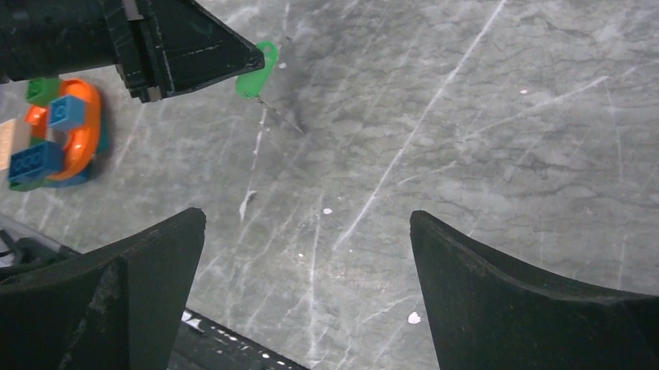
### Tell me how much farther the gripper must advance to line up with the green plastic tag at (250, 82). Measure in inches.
Approximately 6 in

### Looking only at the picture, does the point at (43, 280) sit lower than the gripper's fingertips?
Yes

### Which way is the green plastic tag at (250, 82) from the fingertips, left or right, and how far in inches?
Left by 2 in

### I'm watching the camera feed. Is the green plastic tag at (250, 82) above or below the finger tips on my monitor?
Above

